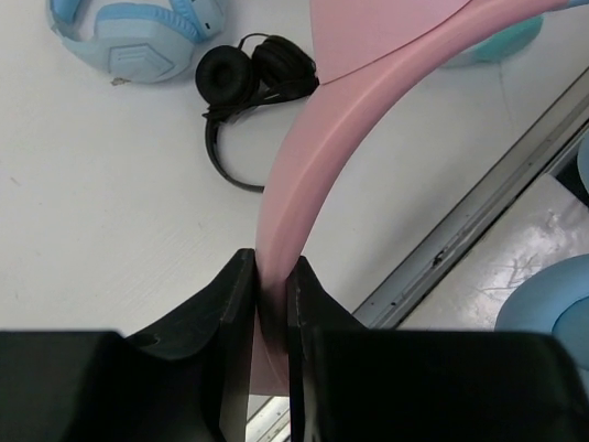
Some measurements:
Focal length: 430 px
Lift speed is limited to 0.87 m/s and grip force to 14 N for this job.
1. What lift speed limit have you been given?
0.87 m/s
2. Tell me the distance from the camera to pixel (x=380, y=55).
About 10 centimeters.
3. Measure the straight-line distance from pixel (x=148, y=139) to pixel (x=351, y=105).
About 44 centimeters.
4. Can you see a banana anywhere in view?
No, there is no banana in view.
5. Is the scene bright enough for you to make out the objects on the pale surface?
Yes, the light is good enough to make out the objects clearly.
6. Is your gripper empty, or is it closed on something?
It is closed on a curved pink band.
